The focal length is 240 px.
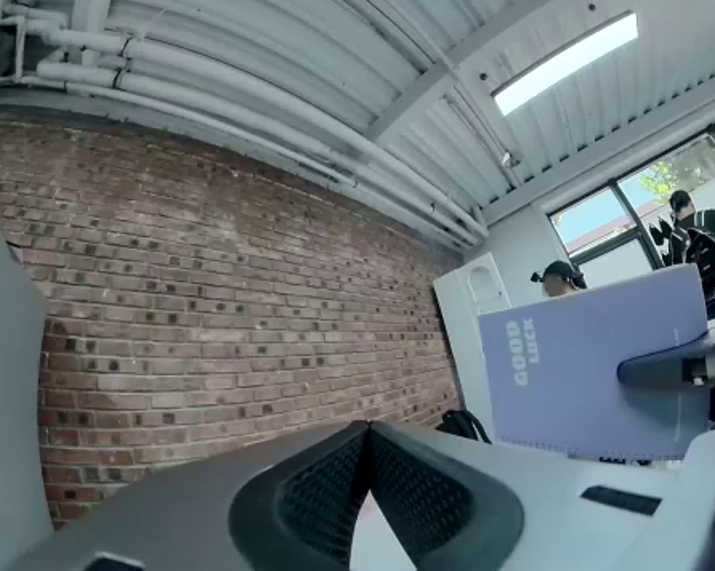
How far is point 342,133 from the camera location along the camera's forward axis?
50.85 inches

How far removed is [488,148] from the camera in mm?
1925

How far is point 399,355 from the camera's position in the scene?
4.812 ft

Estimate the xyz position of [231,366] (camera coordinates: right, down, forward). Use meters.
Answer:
(-0.484, 0.303, 0.844)

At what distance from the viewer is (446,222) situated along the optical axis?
222.8 centimetres

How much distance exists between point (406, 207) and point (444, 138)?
0.679m

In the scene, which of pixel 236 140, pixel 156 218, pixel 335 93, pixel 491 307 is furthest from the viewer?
pixel 491 307

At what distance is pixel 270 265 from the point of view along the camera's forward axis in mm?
1138

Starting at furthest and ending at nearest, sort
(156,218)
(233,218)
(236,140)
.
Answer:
(236,140), (233,218), (156,218)

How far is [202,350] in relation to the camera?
80.0 centimetres

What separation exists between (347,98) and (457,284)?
1.578 meters

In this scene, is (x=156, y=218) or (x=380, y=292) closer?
(x=156, y=218)

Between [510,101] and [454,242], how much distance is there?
1.892 m

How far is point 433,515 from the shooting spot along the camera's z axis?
57 millimetres

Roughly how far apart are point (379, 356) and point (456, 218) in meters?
1.767

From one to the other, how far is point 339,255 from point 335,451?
1.422m

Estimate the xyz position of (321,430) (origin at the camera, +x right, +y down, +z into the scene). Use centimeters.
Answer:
(-1.6, 6.3, 9.4)

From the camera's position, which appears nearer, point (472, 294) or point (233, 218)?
point (233, 218)

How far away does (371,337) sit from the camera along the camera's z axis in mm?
1372

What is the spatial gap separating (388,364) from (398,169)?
130.8 cm

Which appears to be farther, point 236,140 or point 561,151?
point 561,151

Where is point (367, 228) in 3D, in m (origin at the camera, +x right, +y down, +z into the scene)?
(0.075, -0.429, 1.798)

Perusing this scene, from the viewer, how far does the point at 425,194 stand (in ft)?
6.675
